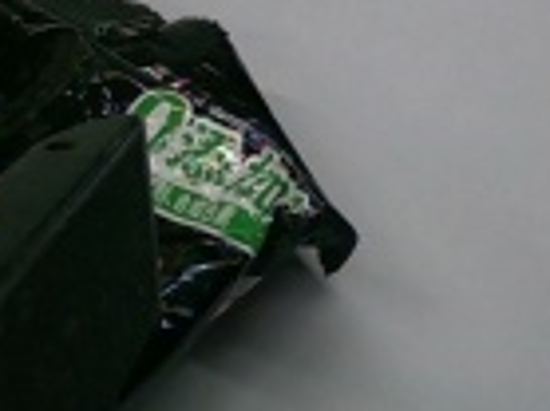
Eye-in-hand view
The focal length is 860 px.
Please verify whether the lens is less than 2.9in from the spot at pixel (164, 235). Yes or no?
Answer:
no
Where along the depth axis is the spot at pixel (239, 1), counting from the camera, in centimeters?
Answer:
Along the camera's viewing axis, the spot at pixel (239, 1) is 23.4cm out.
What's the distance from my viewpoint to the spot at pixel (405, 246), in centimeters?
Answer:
The range from the camera to the spot at pixel (405, 246) is 17.9cm.
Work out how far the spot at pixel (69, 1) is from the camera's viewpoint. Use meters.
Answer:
The estimated depth of the spot at pixel (69, 1) from the camera is 0.201m.
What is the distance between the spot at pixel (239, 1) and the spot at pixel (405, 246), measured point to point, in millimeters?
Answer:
The spot at pixel (239, 1) and the spot at pixel (405, 246) are 92mm apart.
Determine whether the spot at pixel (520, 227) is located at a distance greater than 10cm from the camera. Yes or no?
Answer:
yes
